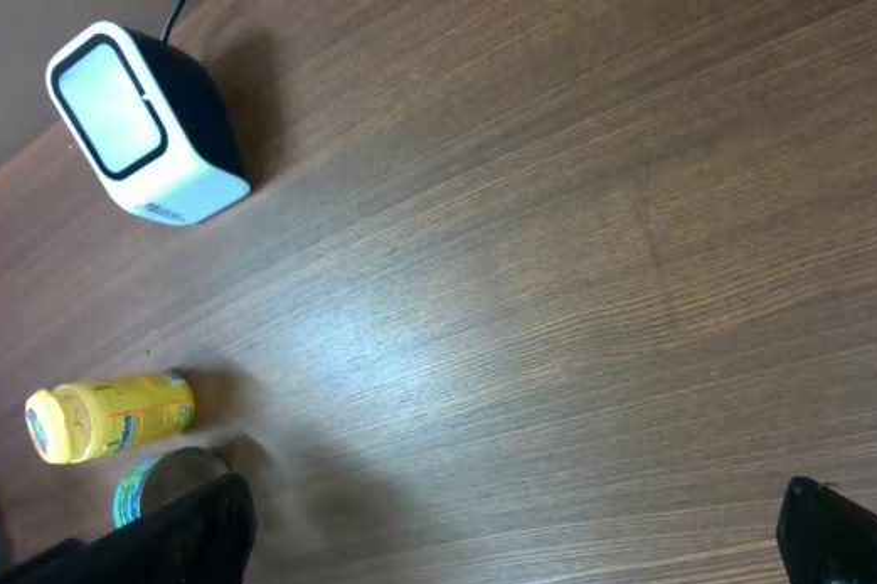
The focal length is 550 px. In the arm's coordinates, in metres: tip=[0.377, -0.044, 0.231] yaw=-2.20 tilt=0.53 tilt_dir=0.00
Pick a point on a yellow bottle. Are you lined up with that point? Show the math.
Yellow bottle: pixel (96, 418)
Where the gripper would land: (652, 358)
Gap right in the picture: about -0.376 m
Gap up in the picture: about -0.053 m
Picture right, in the arm's axes = (cos(yaw), sin(yaw)) = (cos(-2.20), sin(-2.20)) = (-0.589, -0.808)
Picture up, in the arm's axes = (-sin(yaw), cos(yaw)) = (0.808, -0.589)
Move = gap right * picture right + gap up * picture up = -0.376 * (-0.589, -0.808) + (-0.053) * (0.808, -0.589) = (0.179, 0.335) m
Goal = tip + move = (0.377, -0.044) + (0.179, 0.335) = (0.556, 0.291) m
Distance to move = sqrt(0.179^2 + 0.335^2) = 0.380 m
Lined up (within 0.02 m)? 0.380 >= 0.02, so no
